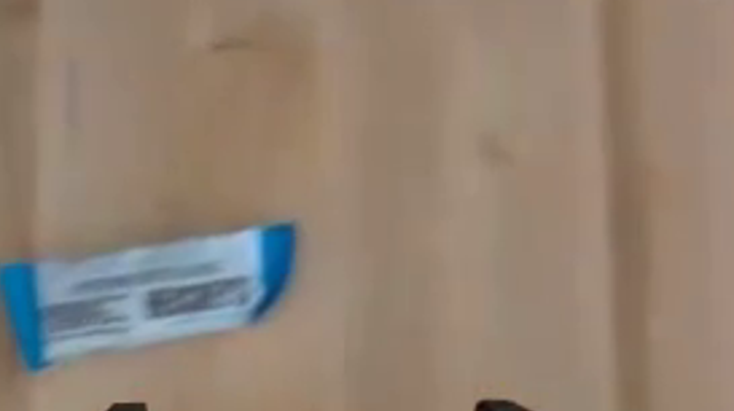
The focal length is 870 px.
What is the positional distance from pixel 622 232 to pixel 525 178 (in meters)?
0.033

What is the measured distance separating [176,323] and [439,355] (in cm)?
8.0

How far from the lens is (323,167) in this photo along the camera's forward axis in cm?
27.6

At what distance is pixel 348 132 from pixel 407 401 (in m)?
0.085

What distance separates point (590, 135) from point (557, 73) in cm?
2.2

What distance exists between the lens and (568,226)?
0.901 feet

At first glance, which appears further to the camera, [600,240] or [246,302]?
[600,240]

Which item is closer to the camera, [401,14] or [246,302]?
[246,302]

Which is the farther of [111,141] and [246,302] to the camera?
[111,141]

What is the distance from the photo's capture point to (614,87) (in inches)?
11.16

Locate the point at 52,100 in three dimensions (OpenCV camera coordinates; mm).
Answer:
(-101, -34, 277)

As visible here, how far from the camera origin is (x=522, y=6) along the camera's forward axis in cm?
28.7

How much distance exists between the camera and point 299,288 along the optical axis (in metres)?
0.268

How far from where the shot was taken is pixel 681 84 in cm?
28.4

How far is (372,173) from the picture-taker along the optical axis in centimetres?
27.6

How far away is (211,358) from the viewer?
0.263m

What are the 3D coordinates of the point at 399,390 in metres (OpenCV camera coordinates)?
(0.009, 0.056, 0.263)

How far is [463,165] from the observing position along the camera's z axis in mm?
277

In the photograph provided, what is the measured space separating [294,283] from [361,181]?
38mm

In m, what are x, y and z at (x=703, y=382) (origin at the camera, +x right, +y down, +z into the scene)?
(0.098, 0.053, 0.267)

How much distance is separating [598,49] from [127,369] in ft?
0.574
